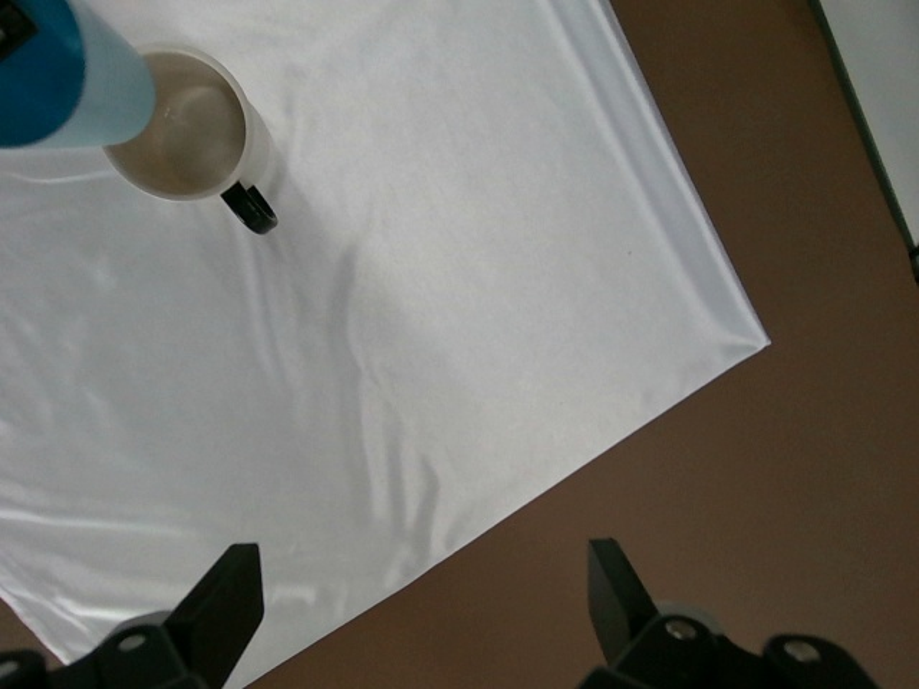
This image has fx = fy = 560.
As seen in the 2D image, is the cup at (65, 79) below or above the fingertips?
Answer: In the 2D image, the cup at (65, 79) is above the fingertips.
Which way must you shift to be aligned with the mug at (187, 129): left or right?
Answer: Left, as far as I can tell.
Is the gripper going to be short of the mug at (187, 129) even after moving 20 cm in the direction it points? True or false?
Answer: true
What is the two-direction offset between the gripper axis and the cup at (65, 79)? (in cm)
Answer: It's 16.5 cm to the left and 16.8 cm up.
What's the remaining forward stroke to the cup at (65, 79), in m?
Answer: About 0.102 m along the axis.
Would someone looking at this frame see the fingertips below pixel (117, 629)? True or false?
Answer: False.
